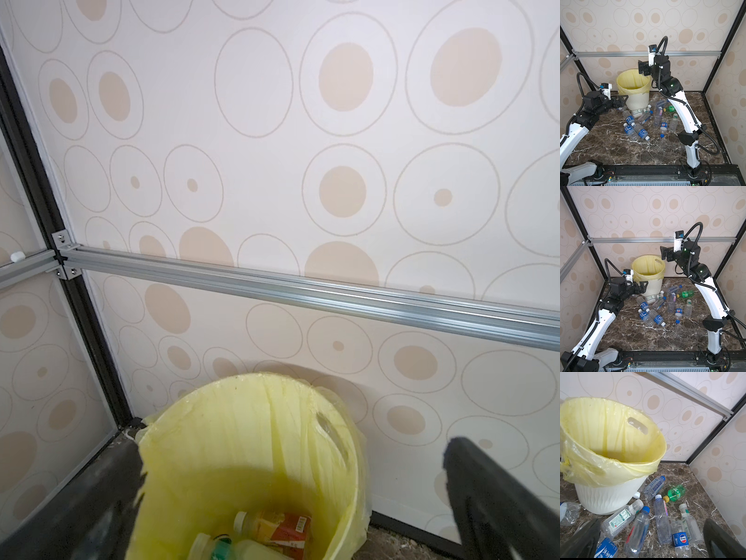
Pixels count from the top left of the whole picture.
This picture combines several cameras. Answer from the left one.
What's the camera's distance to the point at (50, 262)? approx. 61.2 cm
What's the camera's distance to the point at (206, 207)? approx. 47.3 cm
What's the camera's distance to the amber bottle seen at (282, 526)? approx. 51.6 cm
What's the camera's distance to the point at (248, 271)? approx. 47.6 cm
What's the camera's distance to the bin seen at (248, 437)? approx. 51.0 cm
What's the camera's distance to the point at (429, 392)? approx. 45.1 cm
